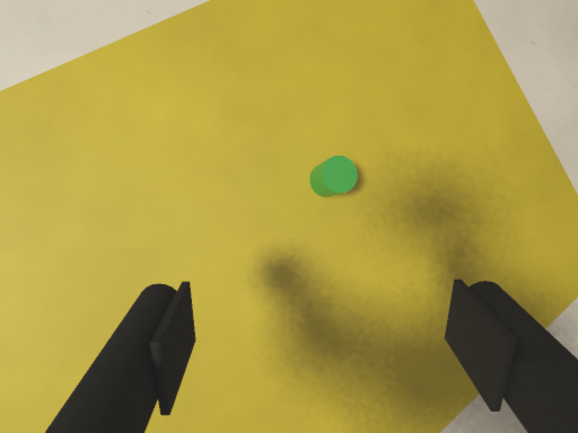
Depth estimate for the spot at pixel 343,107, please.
20.3 centimetres
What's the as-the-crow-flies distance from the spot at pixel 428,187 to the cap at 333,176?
6.9 centimetres
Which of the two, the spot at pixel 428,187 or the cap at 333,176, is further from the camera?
the spot at pixel 428,187
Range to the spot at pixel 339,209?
19.8 centimetres
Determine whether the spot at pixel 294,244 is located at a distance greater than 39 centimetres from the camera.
nope
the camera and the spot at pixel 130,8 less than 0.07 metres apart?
nope
